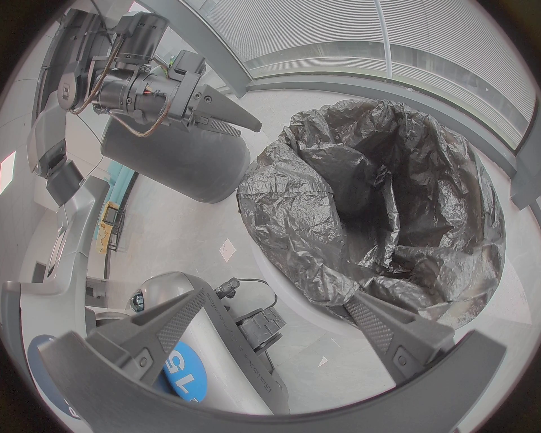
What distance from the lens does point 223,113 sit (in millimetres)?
142

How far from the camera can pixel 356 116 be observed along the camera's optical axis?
0.494 feet

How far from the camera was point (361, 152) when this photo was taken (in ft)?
0.592

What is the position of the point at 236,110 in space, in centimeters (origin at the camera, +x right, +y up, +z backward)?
(-3.9, 12.5, -14.6)

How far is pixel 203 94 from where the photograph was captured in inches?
4.82

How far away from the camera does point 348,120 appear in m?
0.161

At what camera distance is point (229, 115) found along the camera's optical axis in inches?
5.74

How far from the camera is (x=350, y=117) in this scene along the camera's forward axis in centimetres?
15.5

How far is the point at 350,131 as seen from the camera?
172mm

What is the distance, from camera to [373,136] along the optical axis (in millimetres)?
155

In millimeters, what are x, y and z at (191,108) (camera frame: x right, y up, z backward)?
(-91, 124, -131)

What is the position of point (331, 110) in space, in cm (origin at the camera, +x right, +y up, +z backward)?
(8.3, 14.2, -16.0)
